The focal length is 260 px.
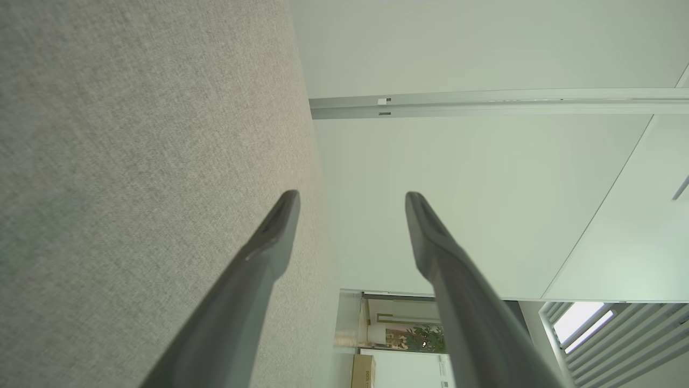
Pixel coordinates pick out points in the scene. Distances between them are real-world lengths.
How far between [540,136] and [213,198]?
87.7 centimetres

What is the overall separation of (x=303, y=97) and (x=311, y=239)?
0.212m

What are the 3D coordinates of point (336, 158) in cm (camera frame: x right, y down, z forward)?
(-2.7, -9.1, 88.7)

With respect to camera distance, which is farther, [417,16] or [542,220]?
[542,220]

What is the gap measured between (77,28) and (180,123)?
62mm

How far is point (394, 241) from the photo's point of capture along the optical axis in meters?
1.110

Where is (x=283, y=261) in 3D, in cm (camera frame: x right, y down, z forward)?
(-2.0, 2.5, 8.5)

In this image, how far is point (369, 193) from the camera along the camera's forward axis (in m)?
0.964

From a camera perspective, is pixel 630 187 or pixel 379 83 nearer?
pixel 379 83

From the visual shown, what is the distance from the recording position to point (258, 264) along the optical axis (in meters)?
0.072

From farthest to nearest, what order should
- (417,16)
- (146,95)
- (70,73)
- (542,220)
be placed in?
(542,220) → (417,16) → (146,95) → (70,73)

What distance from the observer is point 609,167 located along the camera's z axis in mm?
774

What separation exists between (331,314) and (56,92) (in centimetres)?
59.1

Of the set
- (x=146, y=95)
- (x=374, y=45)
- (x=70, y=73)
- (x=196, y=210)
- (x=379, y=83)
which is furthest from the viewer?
(x=379, y=83)

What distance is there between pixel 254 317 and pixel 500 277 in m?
1.375

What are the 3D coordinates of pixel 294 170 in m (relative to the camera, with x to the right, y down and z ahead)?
(-0.063, -0.018, 0.330)

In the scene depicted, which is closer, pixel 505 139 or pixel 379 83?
pixel 379 83

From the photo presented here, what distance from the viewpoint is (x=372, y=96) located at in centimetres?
73.1

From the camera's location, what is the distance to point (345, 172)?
3.015ft

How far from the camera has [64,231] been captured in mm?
103

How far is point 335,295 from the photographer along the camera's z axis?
0.622 m

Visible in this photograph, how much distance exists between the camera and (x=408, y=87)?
703 mm

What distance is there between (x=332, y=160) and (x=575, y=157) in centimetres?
74.6
